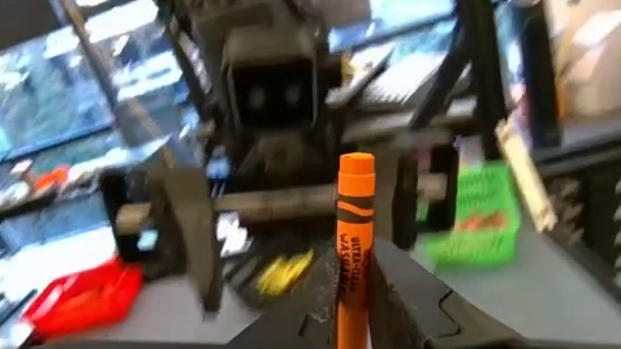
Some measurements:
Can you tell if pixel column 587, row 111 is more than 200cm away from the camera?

Yes

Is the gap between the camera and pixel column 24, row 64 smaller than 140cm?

No

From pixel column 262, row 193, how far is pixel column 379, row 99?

Looks like 80.6cm.

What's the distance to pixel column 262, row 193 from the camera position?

I'd estimate 22.1cm.

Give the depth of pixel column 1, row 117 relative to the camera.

Roughly 310.7cm from the viewpoint.

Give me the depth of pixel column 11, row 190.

Approximately 218.0cm.

